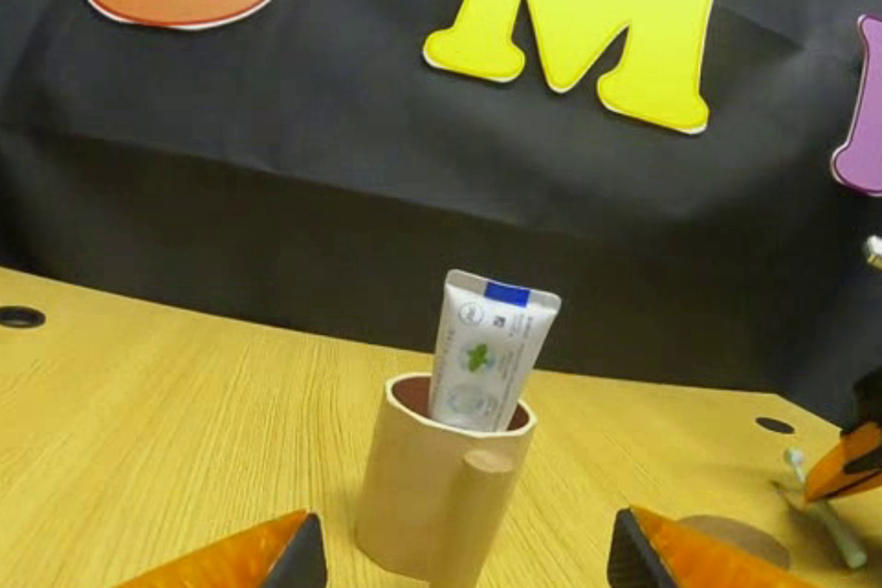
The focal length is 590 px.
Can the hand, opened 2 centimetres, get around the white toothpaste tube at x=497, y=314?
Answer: nope
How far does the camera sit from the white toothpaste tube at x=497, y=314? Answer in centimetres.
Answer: 23.7 centimetres
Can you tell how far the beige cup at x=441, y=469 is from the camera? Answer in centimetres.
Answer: 24.4 centimetres
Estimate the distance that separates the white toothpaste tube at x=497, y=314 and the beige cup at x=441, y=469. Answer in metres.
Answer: 0.083 metres
